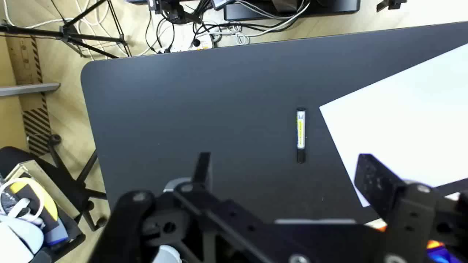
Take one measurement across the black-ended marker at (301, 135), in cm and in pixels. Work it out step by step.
Real size: about 13.2 cm
Opposite edges: (301, 107), (301, 163)
Size in pixels = 163 - 107 = 56 px
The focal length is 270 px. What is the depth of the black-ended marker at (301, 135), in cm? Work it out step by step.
Distance = focal length * real size / size in pixels = 270 * 13.2 / 56 = 63.6 cm
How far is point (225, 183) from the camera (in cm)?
69.2
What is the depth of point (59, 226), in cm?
116.4
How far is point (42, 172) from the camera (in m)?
1.226
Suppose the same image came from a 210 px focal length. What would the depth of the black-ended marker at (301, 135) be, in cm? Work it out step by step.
Distance = focal length * real size / size in pixels = 210 * 13.2 / 56 = 49.5 cm
